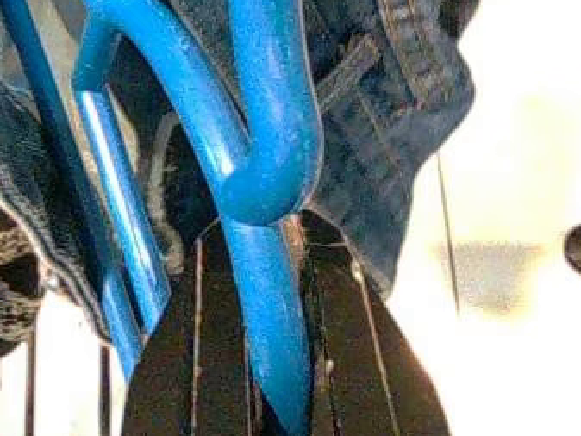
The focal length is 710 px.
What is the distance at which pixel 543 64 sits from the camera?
0.812 metres

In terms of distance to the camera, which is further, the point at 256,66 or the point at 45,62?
the point at 45,62

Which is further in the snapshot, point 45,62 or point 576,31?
point 576,31

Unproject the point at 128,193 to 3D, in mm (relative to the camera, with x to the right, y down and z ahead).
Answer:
(-30, -4, 126)

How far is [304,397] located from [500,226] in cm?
75.5

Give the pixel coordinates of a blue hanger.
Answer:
(259, 40)

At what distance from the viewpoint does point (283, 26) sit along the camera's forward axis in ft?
0.216

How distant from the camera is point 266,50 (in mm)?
65

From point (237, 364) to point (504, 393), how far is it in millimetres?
747

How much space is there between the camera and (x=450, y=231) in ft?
2.664

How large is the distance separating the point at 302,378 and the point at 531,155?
30.45 inches

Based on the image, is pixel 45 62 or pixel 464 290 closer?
pixel 45 62

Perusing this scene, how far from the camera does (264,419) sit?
0.073m

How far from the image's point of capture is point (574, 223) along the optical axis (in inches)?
30.73

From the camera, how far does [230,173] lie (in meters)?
0.072

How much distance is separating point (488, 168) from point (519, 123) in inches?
2.41

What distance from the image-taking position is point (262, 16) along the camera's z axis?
0.216ft

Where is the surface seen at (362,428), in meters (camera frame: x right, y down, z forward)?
(0.007, 0.020, 0.071)
